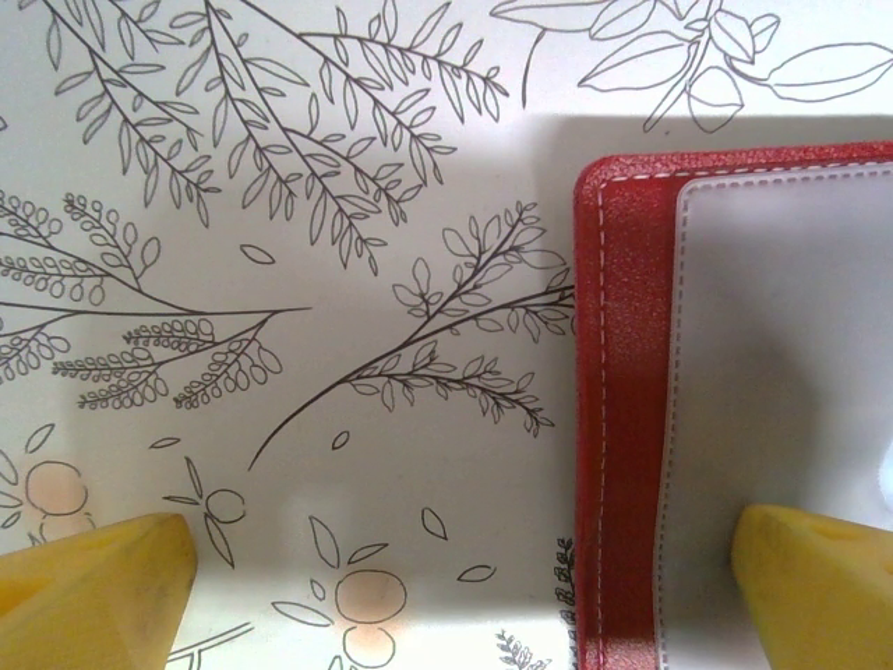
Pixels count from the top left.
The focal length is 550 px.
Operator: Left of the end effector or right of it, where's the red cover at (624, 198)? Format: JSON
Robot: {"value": "right"}
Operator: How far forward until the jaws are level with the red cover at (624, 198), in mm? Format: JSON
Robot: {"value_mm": 10}
